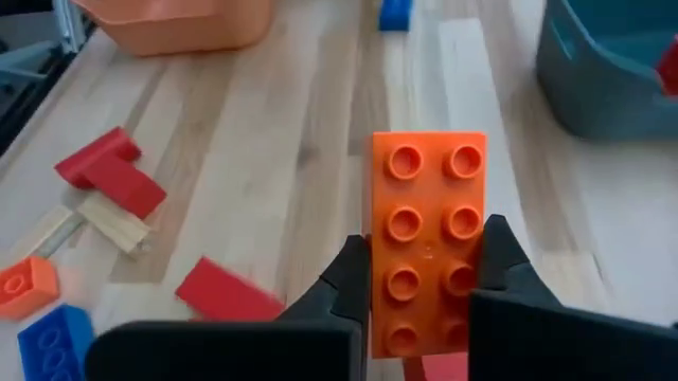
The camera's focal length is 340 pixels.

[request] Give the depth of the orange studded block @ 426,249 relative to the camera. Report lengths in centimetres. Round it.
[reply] 9
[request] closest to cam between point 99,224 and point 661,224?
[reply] point 661,224
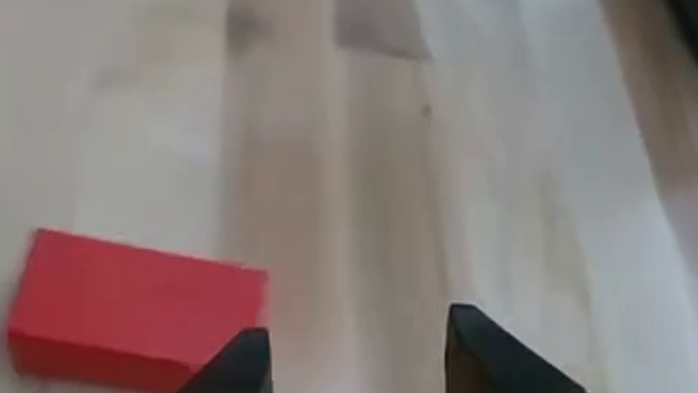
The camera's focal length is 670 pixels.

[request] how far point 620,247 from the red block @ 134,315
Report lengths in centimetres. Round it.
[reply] 18
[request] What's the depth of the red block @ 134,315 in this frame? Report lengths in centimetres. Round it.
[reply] 15
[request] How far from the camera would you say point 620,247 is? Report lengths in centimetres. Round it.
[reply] 26
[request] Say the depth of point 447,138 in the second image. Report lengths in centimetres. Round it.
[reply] 26
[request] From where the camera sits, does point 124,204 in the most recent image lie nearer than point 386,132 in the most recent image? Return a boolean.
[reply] true
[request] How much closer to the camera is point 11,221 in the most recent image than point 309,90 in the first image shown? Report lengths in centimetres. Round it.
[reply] 16
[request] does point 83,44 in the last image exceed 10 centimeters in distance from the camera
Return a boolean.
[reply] true
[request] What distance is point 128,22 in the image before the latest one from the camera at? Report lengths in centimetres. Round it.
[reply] 37
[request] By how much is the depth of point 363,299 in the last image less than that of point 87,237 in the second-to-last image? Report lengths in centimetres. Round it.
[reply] 7
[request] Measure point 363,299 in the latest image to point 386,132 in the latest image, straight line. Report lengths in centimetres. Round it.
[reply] 7
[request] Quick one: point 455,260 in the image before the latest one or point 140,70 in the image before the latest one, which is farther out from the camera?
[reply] point 140,70 in the image before the latest one
